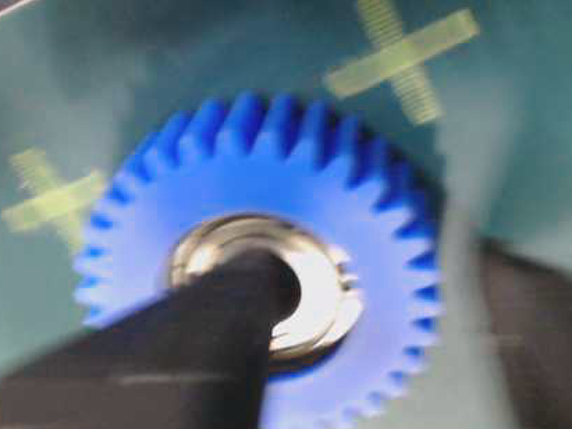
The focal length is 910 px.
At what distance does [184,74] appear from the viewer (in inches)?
6.23

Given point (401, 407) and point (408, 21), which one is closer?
point (408, 21)

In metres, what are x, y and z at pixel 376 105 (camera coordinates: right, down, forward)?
(0.016, -0.019, 0.157)

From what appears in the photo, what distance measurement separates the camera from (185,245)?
161 millimetres

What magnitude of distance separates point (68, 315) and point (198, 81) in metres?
0.058

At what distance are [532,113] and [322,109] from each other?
0.036 meters

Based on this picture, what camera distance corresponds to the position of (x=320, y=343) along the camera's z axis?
6.89 inches

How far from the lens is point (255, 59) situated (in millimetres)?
156

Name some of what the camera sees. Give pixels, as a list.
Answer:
- small gear [263,284]

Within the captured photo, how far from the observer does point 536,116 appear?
0.509 feet

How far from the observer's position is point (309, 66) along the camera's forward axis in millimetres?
155

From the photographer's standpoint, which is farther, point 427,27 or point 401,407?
point 401,407

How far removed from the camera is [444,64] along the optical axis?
0.153m

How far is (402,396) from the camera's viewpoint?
0.607ft

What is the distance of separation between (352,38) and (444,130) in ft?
0.075

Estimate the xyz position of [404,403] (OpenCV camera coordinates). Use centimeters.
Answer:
(2.4, 3.9, 18.6)

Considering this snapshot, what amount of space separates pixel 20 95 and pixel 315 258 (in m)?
0.061
